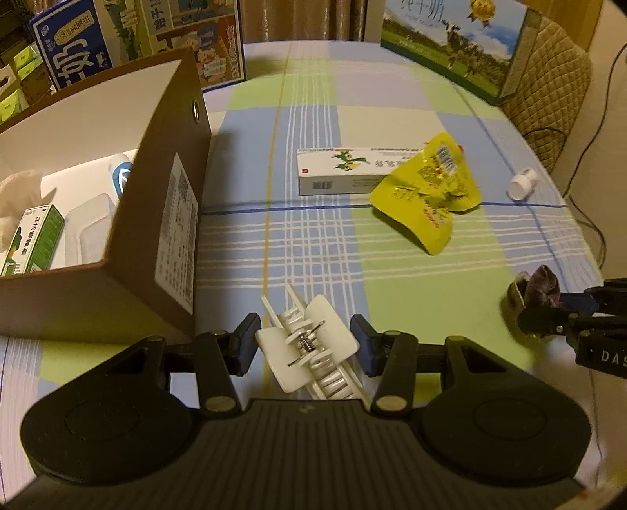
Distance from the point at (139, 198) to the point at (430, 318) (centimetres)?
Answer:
21.1
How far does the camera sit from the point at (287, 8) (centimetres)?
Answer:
106.3
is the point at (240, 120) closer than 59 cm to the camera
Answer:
yes
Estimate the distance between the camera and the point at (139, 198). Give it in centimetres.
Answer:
13.0
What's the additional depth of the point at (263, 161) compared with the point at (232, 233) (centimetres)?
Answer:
4.8
